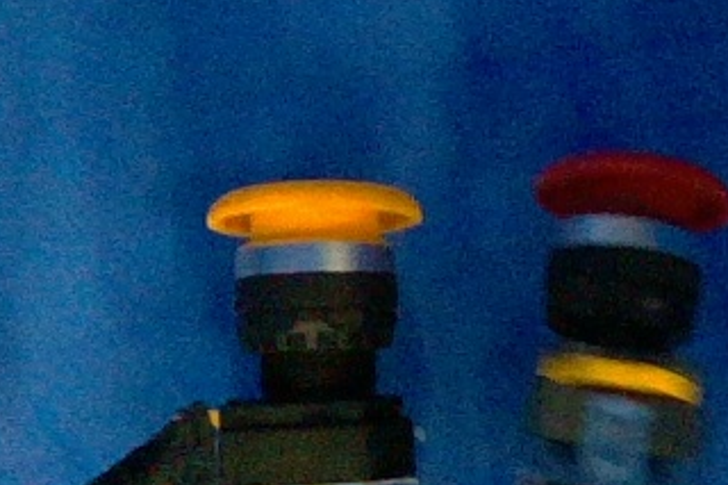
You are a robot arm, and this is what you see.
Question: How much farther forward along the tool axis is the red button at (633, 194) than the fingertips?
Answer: 0.08 metres.

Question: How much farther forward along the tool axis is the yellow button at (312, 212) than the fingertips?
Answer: 0.07 metres.

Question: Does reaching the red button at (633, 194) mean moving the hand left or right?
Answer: Right.

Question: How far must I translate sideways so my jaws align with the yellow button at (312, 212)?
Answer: 0.03 metres to the left.

